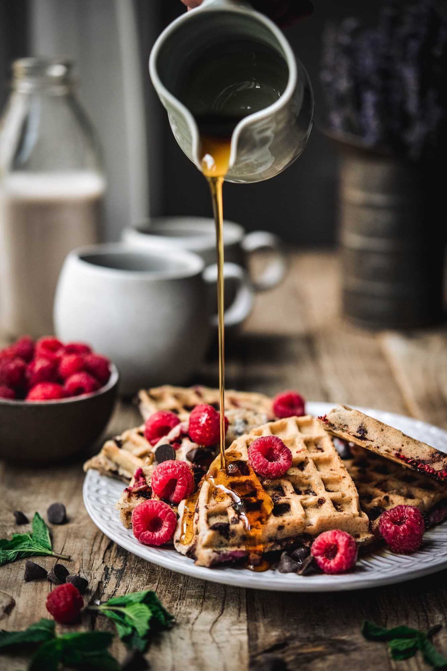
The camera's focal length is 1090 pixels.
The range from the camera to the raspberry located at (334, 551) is 49 centimetres.
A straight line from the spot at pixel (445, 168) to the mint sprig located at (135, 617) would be 50 centimetres long.
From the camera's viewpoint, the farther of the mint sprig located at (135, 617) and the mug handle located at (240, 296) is the mug handle.
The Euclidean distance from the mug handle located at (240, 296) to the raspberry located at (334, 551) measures 35 centimetres.
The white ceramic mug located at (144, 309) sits 71 centimetres from the camera.
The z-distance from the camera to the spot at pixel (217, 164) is 50 centimetres.
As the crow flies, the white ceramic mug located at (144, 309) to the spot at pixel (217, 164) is 22 centimetres.
